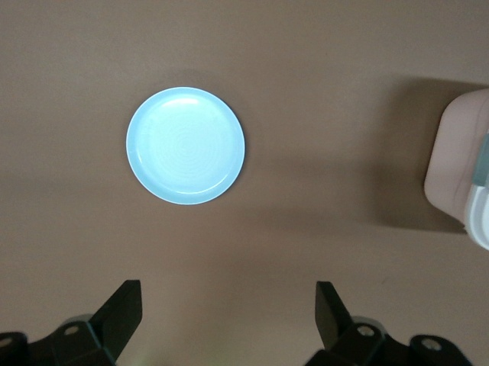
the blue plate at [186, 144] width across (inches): 7.3
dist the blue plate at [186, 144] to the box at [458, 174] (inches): 15.9
